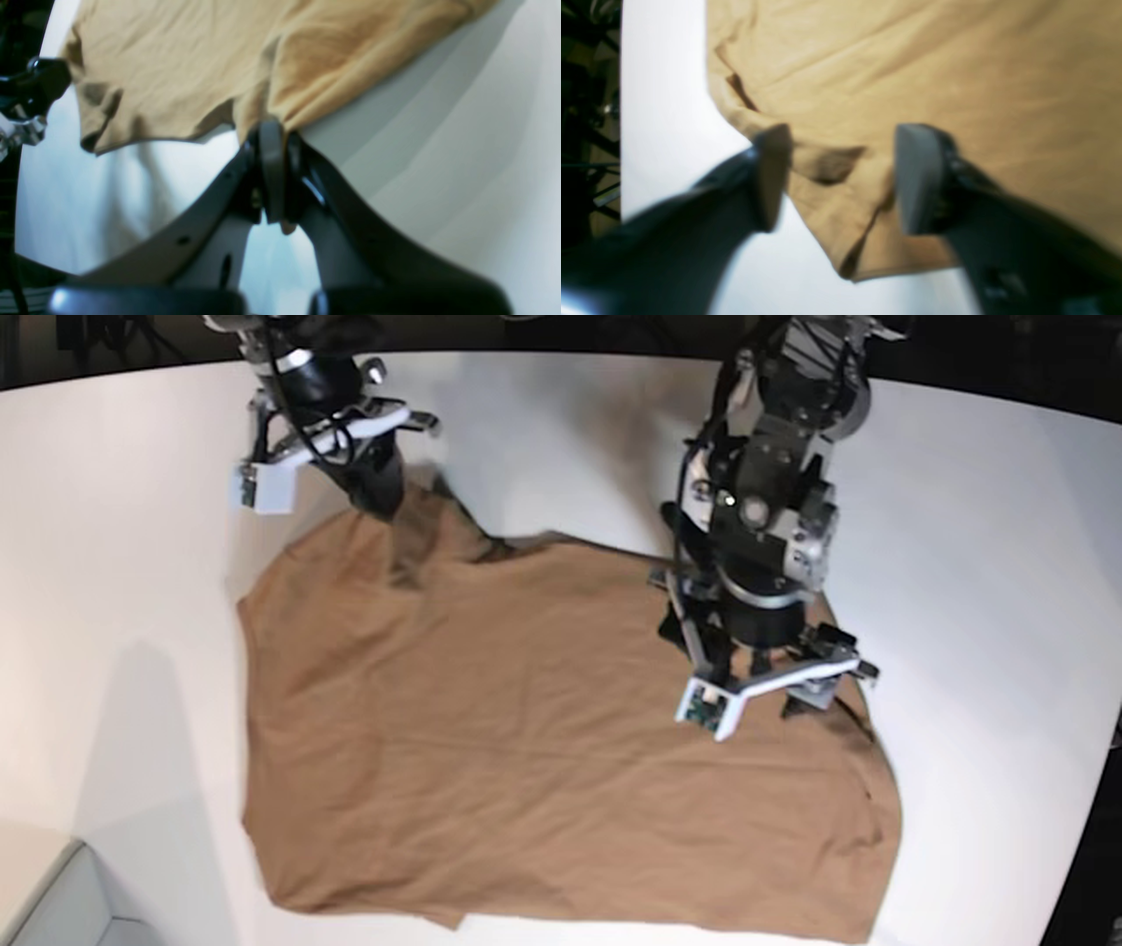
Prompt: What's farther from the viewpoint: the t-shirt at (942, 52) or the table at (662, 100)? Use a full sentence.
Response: Between the t-shirt at (942, 52) and the table at (662, 100), the greater distance from the camera belongs to the table.

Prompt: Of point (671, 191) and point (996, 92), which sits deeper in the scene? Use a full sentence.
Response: Ranking point (671, 191) and point (996, 92) by depth, the farther comes out as point (671, 191).

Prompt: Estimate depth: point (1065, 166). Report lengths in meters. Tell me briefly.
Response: Along the camera's viewing axis, point (1065, 166) is 0.131 m out.

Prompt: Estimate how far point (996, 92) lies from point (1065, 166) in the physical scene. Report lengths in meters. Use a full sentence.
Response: A straight line from point (1065, 166) to point (996, 92) would be 0.053 m long.

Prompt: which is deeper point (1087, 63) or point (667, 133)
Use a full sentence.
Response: Of point (1087, 63) and point (667, 133), the more distant from the viewpoint is point (667, 133).

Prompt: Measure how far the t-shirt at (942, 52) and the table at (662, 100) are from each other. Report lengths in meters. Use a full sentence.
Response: The estimated distance from the table at (662, 100) to the t-shirt at (942, 52) is 0.406 m.

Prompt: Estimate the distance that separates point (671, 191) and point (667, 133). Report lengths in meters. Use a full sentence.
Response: The segment joining point (671, 191) and point (667, 133) has a length of 0.088 m.

